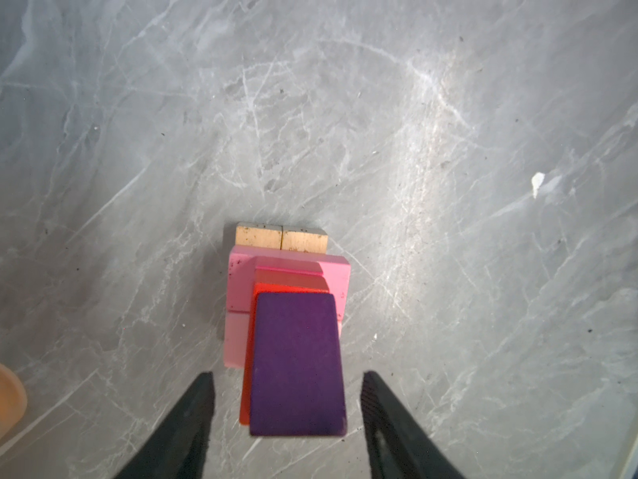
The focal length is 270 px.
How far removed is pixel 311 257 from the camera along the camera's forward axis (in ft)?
0.451

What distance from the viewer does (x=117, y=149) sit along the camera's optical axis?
134mm

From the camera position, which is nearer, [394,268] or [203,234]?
[203,234]

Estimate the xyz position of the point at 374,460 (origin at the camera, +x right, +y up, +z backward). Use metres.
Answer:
(0.017, -0.065, -0.088)

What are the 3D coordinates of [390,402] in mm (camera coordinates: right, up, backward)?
(20, -44, -81)

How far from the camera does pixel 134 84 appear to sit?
0.129m

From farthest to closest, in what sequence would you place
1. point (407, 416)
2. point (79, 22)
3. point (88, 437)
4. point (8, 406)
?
point (88, 437) → point (8, 406) → point (79, 22) → point (407, 416)

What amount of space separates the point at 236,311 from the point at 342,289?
5.4 cm

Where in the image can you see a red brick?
(245, 389)

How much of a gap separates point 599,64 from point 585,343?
0.161 m

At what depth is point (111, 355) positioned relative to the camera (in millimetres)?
157

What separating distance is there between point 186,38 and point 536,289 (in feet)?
0.814

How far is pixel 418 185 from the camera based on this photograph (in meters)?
0.163

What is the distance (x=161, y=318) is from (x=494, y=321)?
0.214 m

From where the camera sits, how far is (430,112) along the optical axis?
15.5cm

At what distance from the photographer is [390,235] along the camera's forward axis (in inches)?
6.57

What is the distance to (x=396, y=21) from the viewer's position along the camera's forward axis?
14.2cm

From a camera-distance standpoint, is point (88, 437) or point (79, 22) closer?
point (79, 22)
